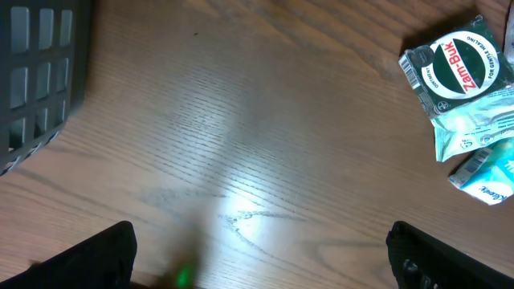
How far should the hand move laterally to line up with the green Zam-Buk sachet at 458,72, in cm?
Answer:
right 17
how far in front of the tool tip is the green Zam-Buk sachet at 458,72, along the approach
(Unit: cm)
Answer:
15
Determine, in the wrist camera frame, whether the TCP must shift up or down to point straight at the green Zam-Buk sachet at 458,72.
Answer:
up
